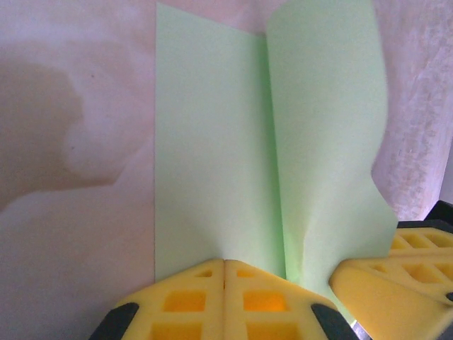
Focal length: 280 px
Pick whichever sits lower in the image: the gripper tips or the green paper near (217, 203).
the gripper tips
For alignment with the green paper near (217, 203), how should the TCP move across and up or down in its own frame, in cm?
left 0.2 cm; up 2.5 cm
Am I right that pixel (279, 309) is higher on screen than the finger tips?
no
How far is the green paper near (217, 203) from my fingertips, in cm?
2.5 cm
